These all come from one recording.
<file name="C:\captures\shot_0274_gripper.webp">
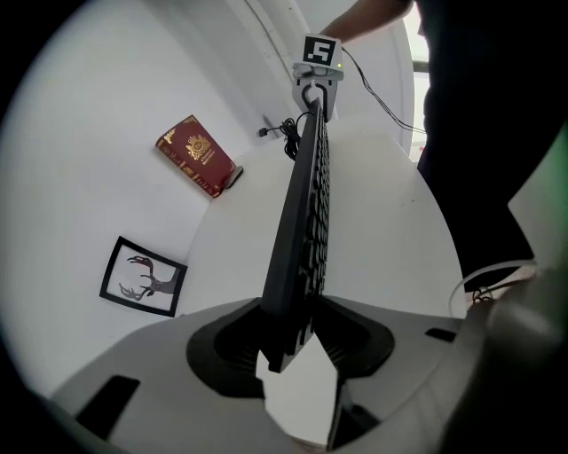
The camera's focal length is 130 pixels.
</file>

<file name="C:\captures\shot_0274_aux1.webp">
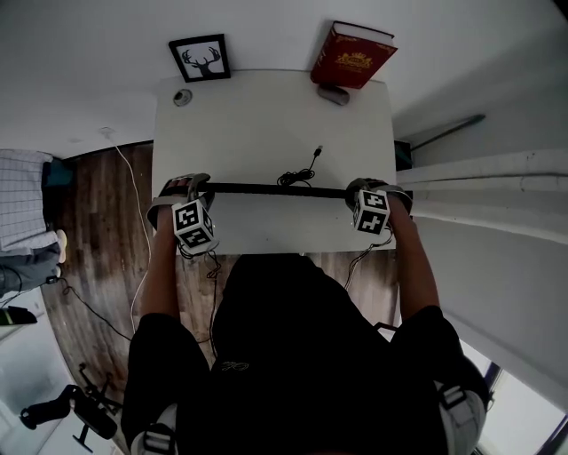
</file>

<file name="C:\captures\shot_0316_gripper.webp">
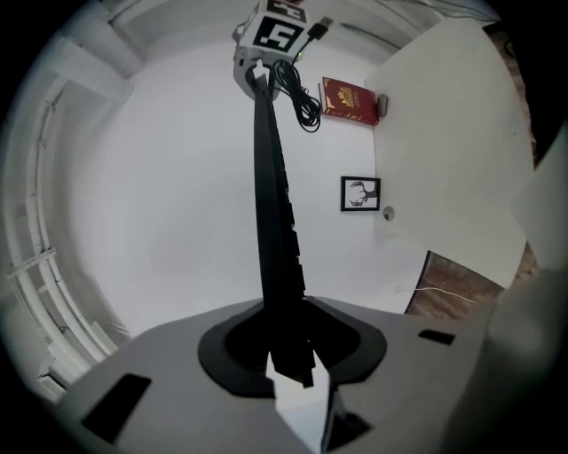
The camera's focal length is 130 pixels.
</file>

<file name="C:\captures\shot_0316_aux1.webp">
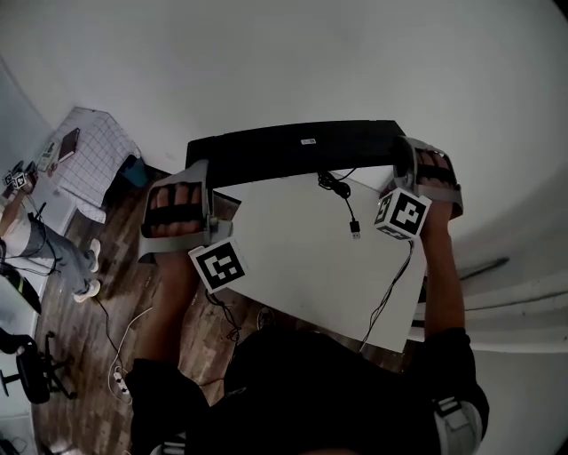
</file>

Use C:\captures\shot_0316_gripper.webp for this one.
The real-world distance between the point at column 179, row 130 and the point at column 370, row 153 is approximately 776 millimetres.
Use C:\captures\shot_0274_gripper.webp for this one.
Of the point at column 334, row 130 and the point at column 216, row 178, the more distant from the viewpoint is the point at column 216, row 178.
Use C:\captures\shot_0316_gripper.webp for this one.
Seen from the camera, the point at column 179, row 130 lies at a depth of 353 millimetres.
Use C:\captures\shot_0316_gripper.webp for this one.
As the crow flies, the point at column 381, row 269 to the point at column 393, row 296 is 381 millimetres.
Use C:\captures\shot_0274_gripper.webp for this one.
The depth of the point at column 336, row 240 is 182 millimetres.
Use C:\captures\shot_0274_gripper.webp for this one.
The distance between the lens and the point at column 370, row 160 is 224 millimetres.
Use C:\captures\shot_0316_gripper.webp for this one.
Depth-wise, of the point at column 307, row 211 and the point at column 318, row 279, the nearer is the point at column 307, row 211.
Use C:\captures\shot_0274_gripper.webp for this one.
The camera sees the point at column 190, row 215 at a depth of 381 millimetres.
